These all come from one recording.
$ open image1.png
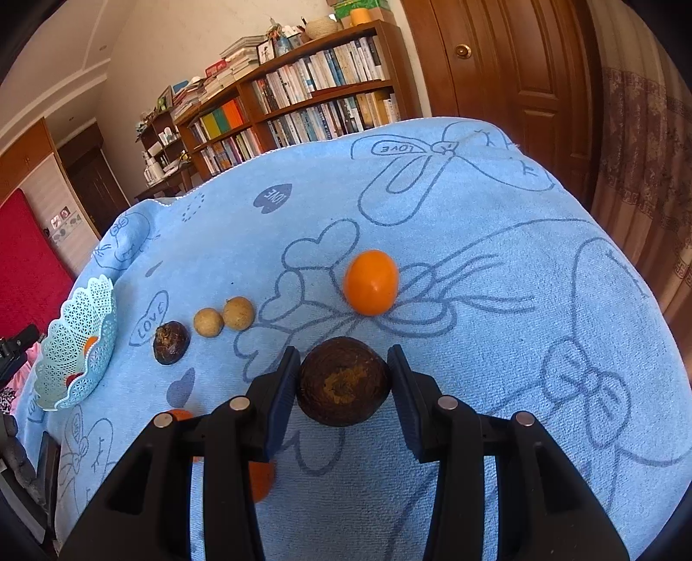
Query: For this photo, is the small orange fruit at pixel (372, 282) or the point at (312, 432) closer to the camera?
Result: The point at (312, 432) is in front.
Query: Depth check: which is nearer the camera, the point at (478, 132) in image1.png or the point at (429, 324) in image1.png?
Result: The point at (429, 324) in image1.png.
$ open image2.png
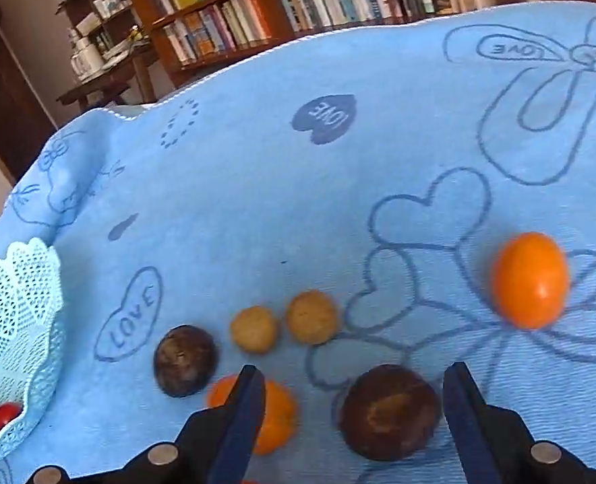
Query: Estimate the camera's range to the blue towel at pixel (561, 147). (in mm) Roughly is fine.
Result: Around 222 mm.
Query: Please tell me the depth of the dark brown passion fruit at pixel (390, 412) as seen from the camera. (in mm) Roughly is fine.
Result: About 147 mm from the camera.
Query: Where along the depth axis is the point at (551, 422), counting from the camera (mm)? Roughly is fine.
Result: Looks like 132 mm.
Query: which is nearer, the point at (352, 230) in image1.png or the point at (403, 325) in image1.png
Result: The point at (403, 325) in image1.png is closest.
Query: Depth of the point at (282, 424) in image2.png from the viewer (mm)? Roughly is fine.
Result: I'd estimate 167 mm.
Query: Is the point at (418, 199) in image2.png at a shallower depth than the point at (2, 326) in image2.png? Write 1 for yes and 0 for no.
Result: 1
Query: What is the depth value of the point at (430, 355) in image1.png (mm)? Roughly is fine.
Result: 144 mm, roughly.
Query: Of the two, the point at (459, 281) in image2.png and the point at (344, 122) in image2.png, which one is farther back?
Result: That would be the point at (344, 122) in image2.png.
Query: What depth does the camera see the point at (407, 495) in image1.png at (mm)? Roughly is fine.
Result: Roughly 94 mm.
